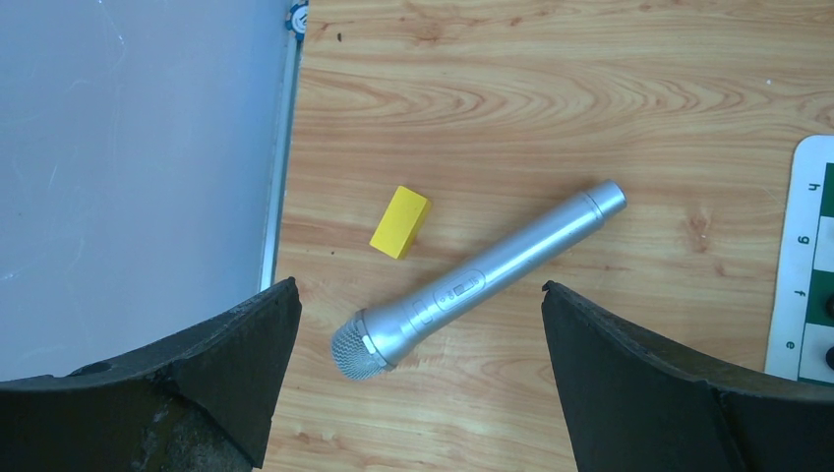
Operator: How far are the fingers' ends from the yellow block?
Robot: 171 millimetres
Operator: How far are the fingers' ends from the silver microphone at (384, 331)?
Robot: 155 millimetres
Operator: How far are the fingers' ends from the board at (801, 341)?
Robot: 298 millimetres
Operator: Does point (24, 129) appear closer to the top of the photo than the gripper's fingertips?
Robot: yes
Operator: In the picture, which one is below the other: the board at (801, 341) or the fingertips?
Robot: the board at (801, 341)
